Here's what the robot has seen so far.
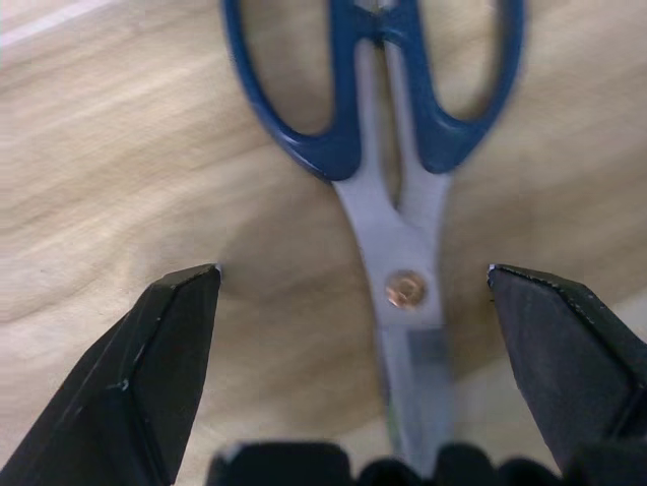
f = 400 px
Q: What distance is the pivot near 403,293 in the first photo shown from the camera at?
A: Depth: 9.9 cm.
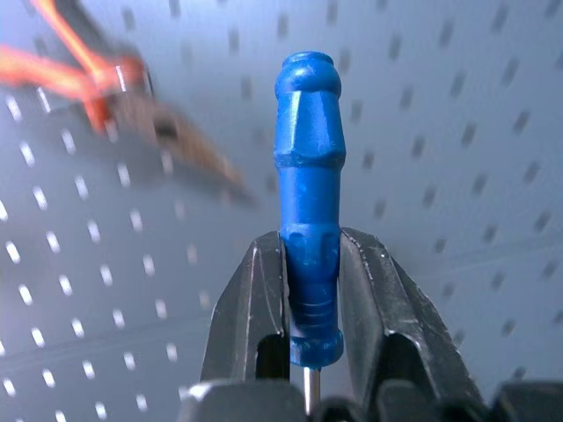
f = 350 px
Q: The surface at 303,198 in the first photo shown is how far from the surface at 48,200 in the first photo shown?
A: Around 6.8 cm, point to point.
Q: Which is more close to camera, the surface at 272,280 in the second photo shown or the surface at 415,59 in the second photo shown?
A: Pretty sure it's the surface at 272,280 in the second photo shown.
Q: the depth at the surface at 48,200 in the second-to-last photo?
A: Looks like 10.6 cm.
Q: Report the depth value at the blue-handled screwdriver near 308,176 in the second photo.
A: Maybe 9.2 cm.
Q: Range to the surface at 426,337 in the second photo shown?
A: I'd say 6.2 cm.
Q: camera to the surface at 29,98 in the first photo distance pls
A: About 10.6 cm.
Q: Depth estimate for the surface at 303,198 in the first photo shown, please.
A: Around 10.5 cm.
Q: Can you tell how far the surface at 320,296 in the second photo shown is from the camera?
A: Roughly 9.6 cm.
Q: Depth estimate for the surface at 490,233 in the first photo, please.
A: Estimated at 10.5 cm.
